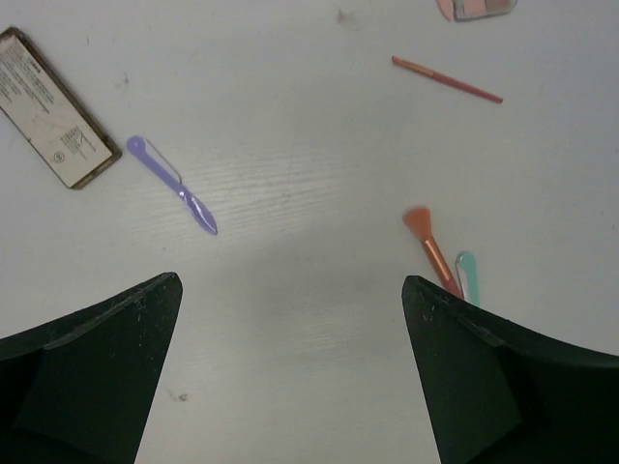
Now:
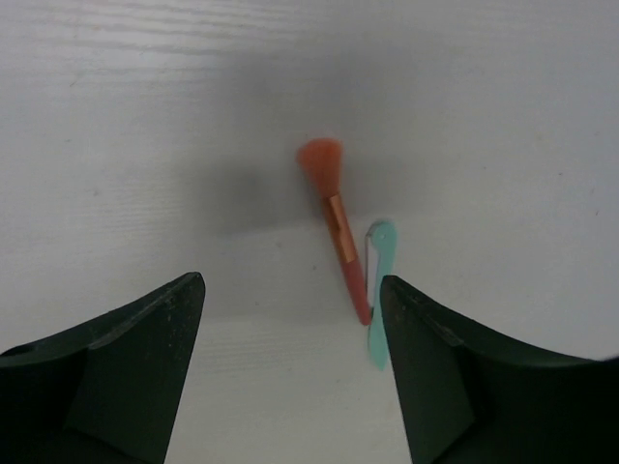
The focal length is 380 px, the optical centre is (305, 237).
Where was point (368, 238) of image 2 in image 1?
[456, 264]
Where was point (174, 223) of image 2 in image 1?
[338, 269]
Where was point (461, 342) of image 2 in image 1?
on the gripper
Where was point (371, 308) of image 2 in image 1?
hidden
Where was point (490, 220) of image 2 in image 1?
[536, 242]
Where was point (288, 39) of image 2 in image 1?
[389, 160]
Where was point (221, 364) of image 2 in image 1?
[374, 369]
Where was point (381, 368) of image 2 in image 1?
hidden
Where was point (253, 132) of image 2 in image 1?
[377, 210]
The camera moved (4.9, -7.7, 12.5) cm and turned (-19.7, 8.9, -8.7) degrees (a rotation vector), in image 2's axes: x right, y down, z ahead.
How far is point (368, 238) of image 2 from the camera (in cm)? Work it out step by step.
Same point in image 1: (456, 264)
Lens distortion: small
With the camera's turn undone = (456, 264) rotated by (19.7, -8.9, 8.7) degrees = (398, 151)
Disparity in y = 151 - 238 = -87 px
Pixels from centre = 151 - 237 = -86 px
Depth = (focal length * move down - pixels from centre * move ahead) / disparity = (380 * (-7.7) - (-86) * 12.5) / (-87) = (-2926 - (-1075)) / (-87) = -1851 / (-87) = 21.3 cm
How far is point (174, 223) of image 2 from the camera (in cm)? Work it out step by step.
Same point in image 1: (338, 269)
Lens distortion: small
With the camera's turn undone = (338, 269) rotated by (19.7, -8.9, 8.7) degrees = (283, 136)
Disparity in x = 283 - 174 = 109 px
Pixels from centre = 283 - 305 = -22 px
Depth = (focal length * move right - pixels from centre * move ahead) / disparity = (380 * 4.9 - (-22) * 12.5) / 109 = (1862 - (-275)) / 109 = 2137 / 109 = 19.6 cm
